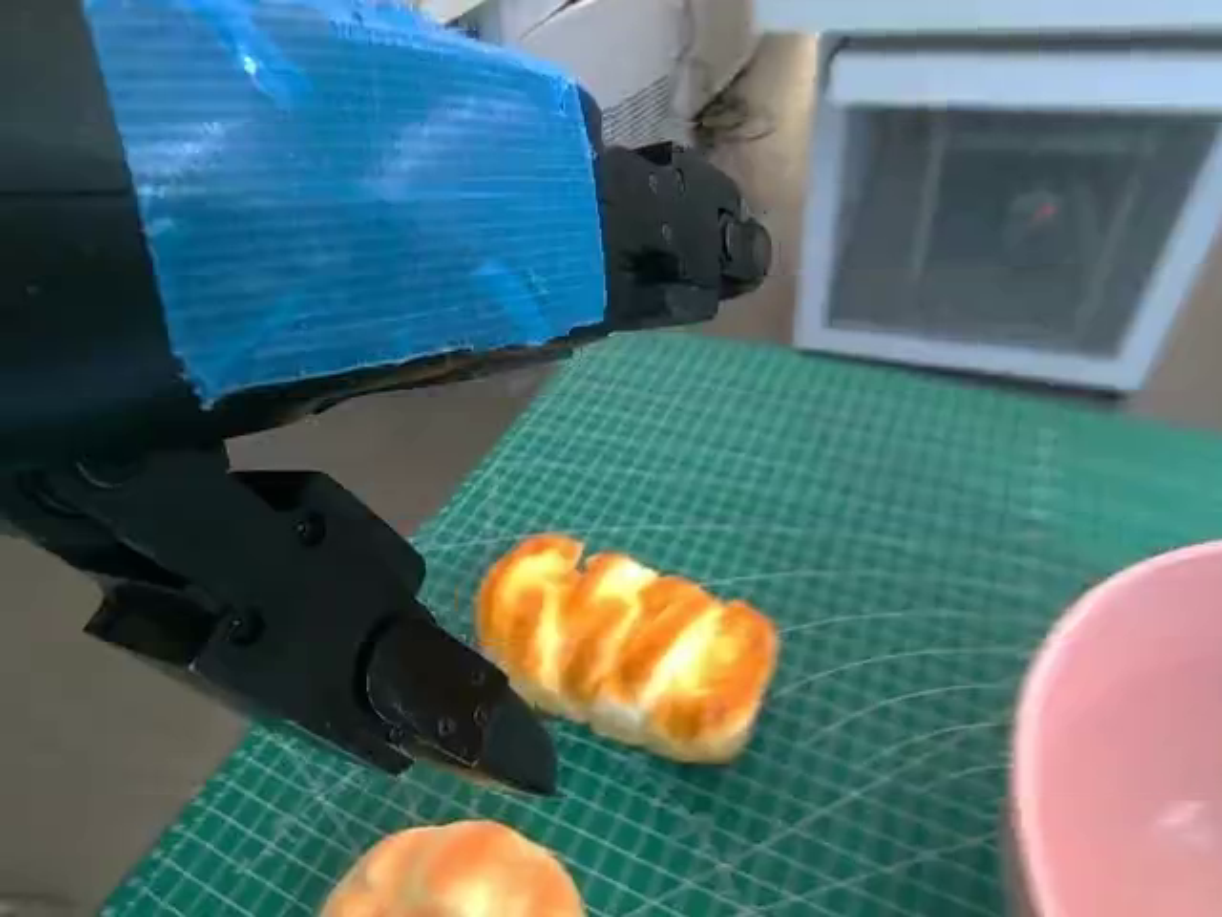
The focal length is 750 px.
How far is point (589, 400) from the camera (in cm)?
41.7
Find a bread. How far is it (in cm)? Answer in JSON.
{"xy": [621, 648], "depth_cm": 25.4}
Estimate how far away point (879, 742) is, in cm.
26.2
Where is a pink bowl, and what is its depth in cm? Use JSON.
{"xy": [1117, 730], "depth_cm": 20.4}
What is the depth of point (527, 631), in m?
0.265
